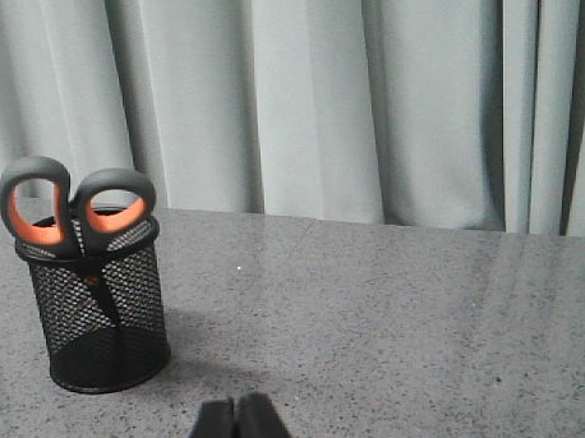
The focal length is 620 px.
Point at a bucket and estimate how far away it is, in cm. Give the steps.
Pixel: (100, 314)
Endpoints: (41, 321), (161, 299)
Apparent size = √((161 − 41)² + (321 − 299)²) = 122 px
Physical size ≈ 7.6 cm
Distance from the camera = focal length × physical size ÷ apparent size = 620 × 7.6 ÷ 122 = 38.6 cm
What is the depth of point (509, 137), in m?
0.592
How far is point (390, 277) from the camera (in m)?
0.526
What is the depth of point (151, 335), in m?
0.407
